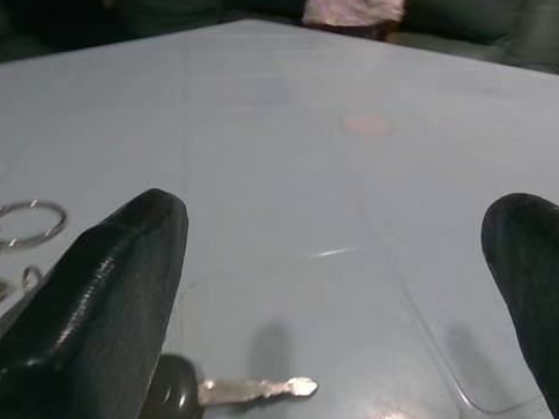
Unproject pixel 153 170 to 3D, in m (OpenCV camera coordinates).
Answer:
(-0.087, -0.028, 0.330)

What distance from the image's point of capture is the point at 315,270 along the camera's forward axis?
0.814ft

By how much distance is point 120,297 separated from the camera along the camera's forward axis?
0.224ft

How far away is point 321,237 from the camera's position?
274 millimetres

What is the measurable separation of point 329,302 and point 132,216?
15.9cm

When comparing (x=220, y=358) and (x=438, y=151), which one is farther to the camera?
(x=438, y=151)

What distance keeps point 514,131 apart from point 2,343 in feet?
1.582

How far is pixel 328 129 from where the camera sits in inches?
16.44

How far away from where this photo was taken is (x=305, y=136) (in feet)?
1.315

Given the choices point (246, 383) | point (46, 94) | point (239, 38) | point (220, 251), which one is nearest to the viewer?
point (246, 383)

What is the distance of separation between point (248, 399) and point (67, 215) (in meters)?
0.158

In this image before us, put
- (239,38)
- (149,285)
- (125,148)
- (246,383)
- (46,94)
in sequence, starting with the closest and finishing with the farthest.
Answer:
(149,285), (246,383), (125,148), (46,94), (239,38)

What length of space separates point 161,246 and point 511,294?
0.068 m

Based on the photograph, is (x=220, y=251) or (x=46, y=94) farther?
(x=46, y=94)

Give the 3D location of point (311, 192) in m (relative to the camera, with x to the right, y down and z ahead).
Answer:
(0.022, -0.012, 0.318)

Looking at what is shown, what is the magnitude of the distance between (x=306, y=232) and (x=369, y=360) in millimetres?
94

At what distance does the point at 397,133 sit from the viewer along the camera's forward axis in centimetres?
42.1

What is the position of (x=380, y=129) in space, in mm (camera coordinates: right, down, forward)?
(94, -74, 427)

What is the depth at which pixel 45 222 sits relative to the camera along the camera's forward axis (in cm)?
26.8

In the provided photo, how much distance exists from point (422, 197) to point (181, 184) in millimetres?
164

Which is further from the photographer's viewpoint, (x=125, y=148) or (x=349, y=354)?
(x=125, y=148)

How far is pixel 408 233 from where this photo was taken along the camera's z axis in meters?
0.283

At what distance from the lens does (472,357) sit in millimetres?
205
